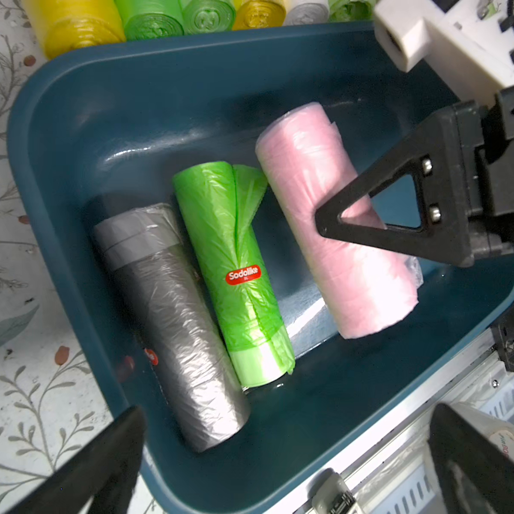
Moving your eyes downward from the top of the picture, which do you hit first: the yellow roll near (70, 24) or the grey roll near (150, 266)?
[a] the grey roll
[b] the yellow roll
b

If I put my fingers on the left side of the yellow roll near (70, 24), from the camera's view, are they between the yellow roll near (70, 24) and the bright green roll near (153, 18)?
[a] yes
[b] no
b

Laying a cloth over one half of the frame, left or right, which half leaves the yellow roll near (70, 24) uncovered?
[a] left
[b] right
b

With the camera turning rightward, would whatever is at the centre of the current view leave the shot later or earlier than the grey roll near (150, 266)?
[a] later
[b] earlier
a

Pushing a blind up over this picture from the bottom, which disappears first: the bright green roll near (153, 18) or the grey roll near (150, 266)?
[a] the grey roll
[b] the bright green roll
a

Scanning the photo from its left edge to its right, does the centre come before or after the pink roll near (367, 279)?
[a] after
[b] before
b

